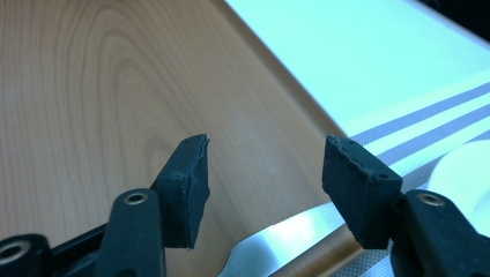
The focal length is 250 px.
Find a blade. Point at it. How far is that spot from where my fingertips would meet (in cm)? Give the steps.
Where the fingertips would meet: at (264, 157), depth ≈ 11.2 cm
Blade: at (262, 253), depth ≈ 12.7 cm
Forward = object depth − fingertip depth = 12.7 − 11.2 = 1.5 cm
Right of the fingertips ≈ 0.1 cm
Down from the fingertips ≈ 5.0 cm
Total distance = √(forward² + right² + down²) = √(1.5² + 0.1² + 5.0²) = 5.2 cm
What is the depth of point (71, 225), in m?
0.127
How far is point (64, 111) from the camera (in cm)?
16.9
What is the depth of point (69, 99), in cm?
17.6
